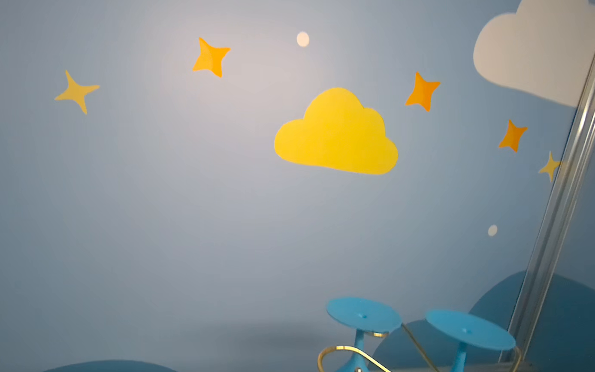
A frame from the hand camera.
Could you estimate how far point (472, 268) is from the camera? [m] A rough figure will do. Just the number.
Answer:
0.74
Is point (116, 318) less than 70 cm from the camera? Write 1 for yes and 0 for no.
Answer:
1
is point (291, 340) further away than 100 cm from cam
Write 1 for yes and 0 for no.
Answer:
0
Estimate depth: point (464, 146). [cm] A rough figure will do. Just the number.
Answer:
68
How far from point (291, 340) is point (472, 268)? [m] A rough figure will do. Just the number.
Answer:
0.46
